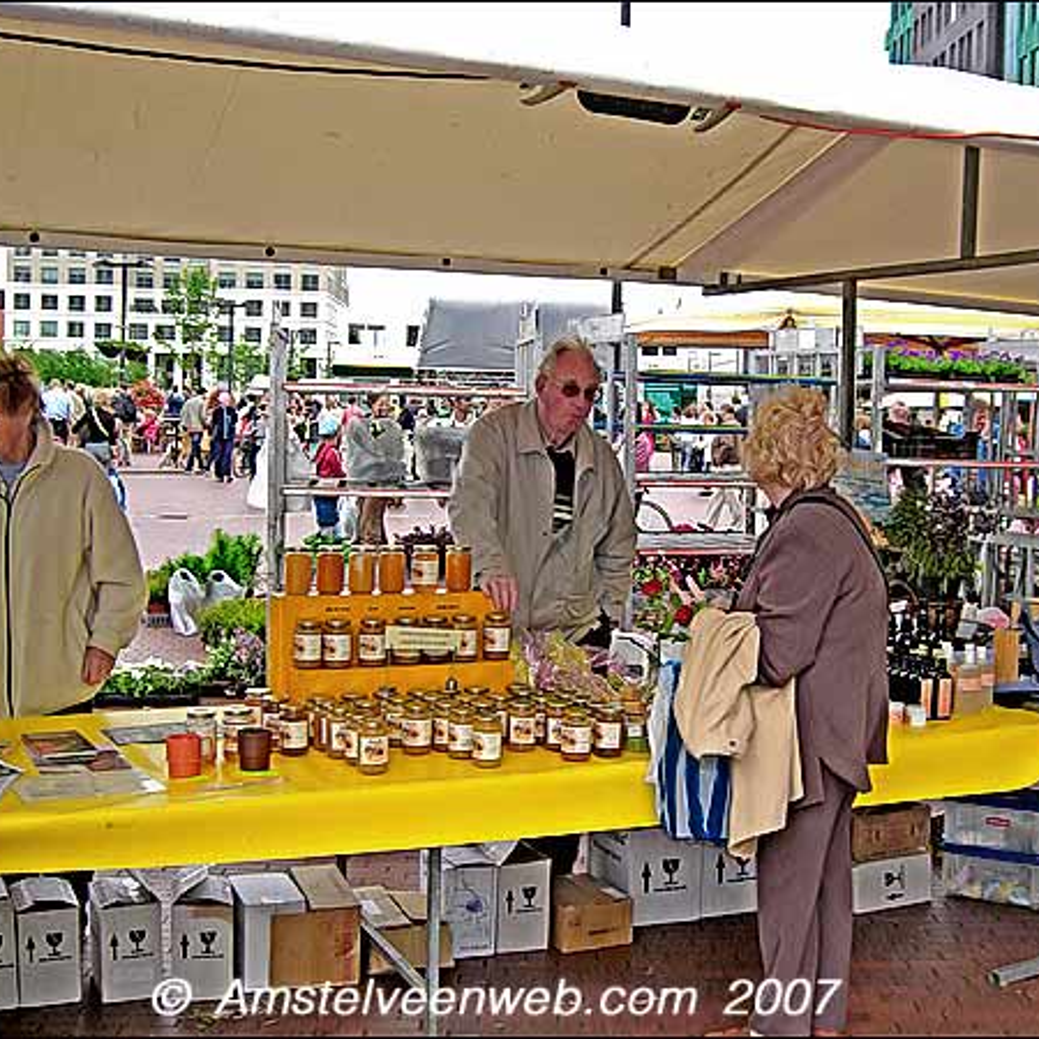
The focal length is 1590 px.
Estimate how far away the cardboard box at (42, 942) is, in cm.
406.6
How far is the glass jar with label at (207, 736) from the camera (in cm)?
398.4
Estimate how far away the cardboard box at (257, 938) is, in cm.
418.0
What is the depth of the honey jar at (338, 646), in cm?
432.4
